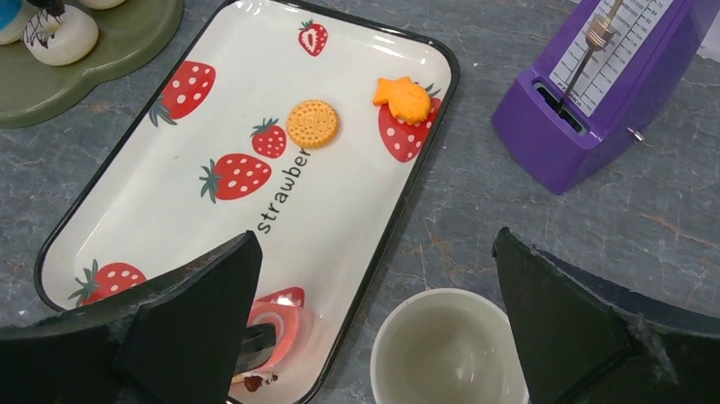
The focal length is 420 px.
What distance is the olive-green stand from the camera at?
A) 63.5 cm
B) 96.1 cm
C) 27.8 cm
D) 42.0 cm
D)

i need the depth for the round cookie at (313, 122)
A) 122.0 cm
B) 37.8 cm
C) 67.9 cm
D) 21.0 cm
B)

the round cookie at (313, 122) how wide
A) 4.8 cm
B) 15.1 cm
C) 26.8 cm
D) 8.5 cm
A)

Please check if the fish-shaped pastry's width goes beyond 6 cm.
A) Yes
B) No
B)

